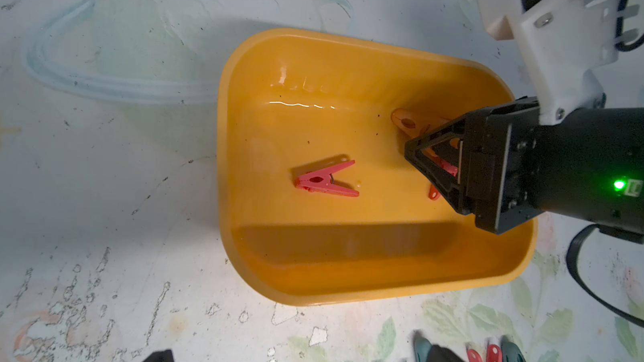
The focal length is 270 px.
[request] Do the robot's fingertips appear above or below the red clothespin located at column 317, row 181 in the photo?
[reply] below
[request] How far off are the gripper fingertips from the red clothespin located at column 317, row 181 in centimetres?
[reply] 15.1
